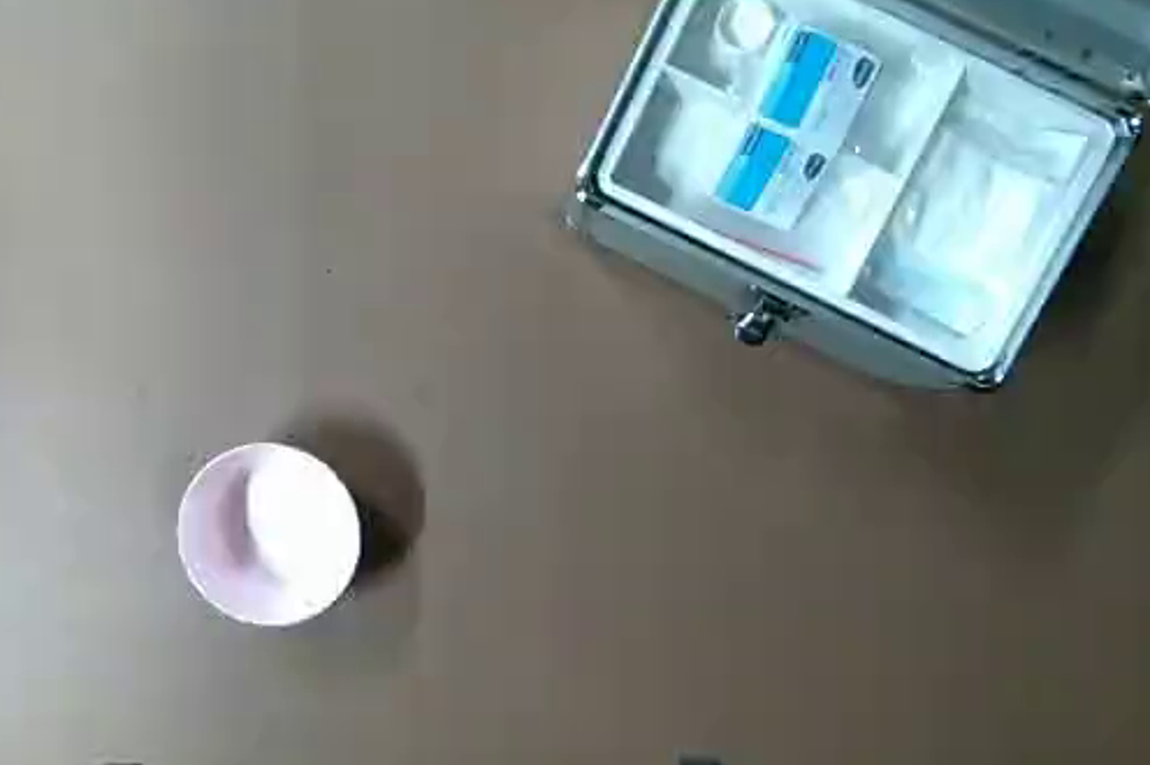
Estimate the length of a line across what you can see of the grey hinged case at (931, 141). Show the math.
Physical span ≈ 27.5 cm
Endpoints: (594, 141), (1132, 141)
Span in the image = 1132 - 594 = 538 px
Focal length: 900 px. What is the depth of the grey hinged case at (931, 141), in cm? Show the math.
Distance from the camera = focal length · physical span / span in the image = 900 · 27.5 / 538 = 46.0 cm
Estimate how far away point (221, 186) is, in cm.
59.6
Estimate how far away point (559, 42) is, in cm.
57.3
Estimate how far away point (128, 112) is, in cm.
59.4
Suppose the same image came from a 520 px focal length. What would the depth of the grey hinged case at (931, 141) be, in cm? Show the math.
Distance from the camera = focal length · physical span / span in the image = 520 · 27.5 / 538 = 26.6 cm
